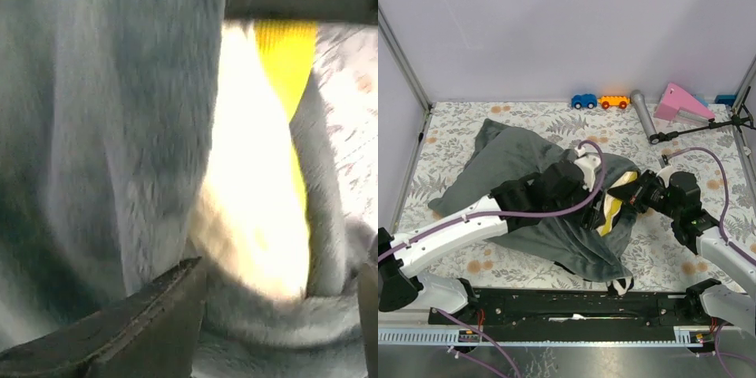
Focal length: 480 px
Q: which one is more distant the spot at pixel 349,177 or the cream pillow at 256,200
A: The spot at pixel 349,177
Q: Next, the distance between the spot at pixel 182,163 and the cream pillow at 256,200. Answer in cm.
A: 2.7 cm
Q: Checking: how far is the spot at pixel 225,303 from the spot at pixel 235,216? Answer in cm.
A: 3.0 cm
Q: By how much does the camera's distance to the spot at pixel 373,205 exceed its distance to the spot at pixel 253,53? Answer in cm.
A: 22.3 cm
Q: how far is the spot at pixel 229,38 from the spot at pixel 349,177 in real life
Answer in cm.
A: 25.2 cm
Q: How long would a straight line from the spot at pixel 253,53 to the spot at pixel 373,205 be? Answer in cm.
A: 26.3 cm
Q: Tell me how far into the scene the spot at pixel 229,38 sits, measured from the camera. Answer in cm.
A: 14.8 cm
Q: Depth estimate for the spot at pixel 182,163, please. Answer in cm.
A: 13.6 cm
